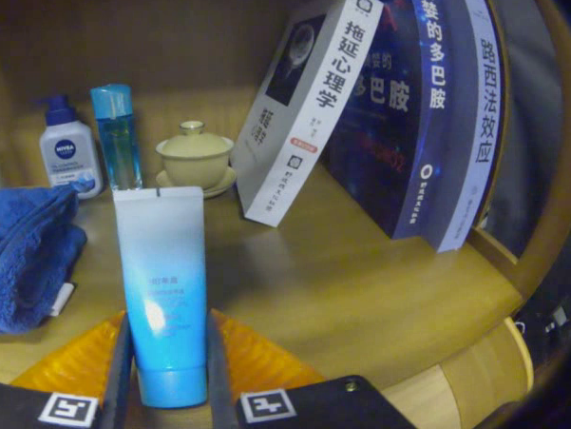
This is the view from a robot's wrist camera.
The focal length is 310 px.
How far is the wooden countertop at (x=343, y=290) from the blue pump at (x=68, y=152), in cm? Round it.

30

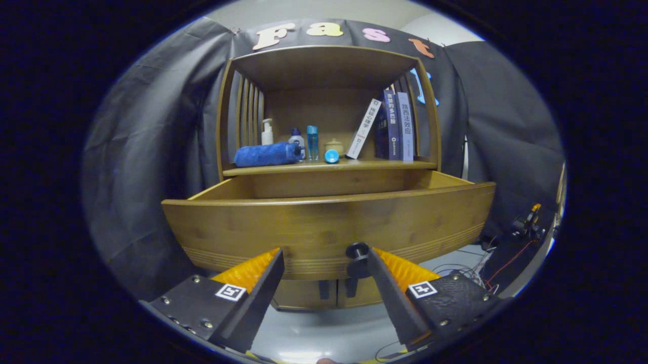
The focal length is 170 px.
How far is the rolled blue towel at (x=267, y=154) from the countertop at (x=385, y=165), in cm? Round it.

29

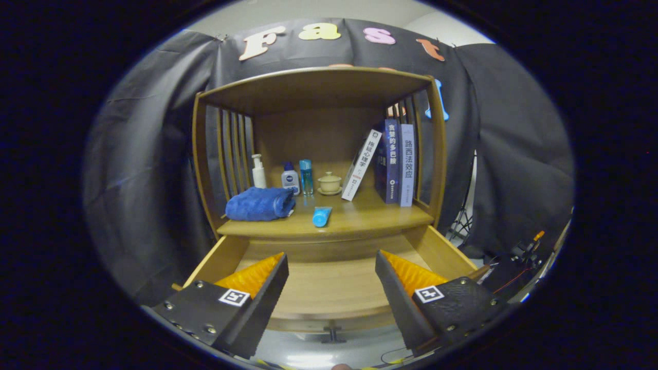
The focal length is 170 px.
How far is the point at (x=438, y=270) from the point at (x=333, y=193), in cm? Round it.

41

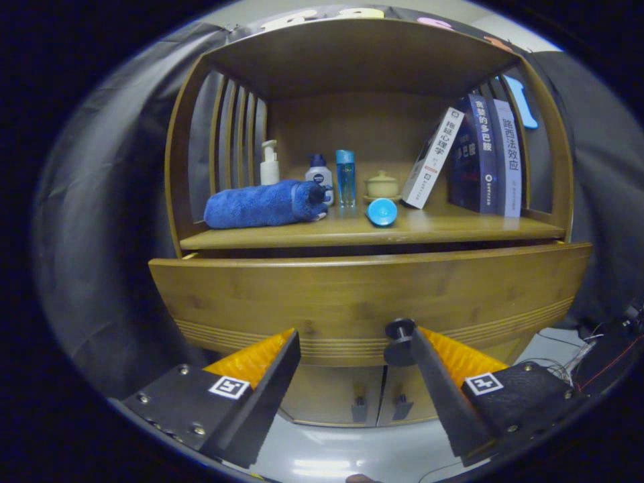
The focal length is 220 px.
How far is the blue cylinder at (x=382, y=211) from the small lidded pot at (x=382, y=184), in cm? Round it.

22

